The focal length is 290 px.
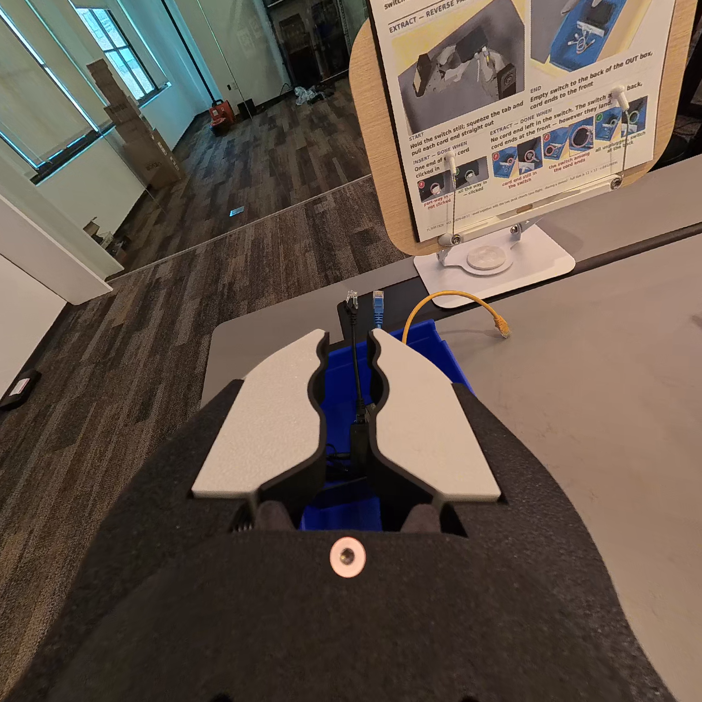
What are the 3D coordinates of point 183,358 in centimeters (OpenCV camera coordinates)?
(-102.0, 4.3, 179.6)

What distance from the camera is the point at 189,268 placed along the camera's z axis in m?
2.52

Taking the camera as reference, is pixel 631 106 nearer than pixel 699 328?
Yes

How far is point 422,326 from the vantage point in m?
0.35

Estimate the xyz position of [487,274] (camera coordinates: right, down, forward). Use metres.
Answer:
(0.230, -0.128, 0.494)

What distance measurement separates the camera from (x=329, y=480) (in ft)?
1.19

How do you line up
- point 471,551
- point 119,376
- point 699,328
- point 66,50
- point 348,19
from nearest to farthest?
point 471,551
point 699,328
point 119,376
point 66,50
point 348,19

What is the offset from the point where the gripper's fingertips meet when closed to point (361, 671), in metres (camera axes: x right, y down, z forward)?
(0.002, 0.050, -0.106)

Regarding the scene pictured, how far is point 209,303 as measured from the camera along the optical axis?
2.08 meters

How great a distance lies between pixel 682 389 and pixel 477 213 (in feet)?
0.98

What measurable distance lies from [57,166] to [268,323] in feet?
13.84

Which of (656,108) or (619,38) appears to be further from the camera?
(656,108)

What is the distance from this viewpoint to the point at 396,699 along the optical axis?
36mm

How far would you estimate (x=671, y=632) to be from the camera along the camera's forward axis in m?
0.23

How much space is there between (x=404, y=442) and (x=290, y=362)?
0.05m

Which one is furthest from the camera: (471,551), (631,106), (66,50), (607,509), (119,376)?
(66,50)

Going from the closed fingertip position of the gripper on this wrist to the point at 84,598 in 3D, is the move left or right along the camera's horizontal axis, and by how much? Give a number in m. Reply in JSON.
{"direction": "left", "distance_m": 0.042}

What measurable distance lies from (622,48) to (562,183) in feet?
0.40

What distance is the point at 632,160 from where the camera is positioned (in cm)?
34.3

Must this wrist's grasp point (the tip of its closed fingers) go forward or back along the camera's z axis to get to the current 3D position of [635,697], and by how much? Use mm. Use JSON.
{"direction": "back", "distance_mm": 105}

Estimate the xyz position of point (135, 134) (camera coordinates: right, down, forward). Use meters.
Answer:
(-2.874, -2.888, 3.927)

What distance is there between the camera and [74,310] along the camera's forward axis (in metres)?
2.67

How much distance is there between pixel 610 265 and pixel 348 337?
41.7 cm

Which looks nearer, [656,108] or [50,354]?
[656,108]

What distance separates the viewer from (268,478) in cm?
6.5

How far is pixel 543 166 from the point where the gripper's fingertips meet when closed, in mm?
364

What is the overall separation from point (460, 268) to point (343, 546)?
54.3 centimetres
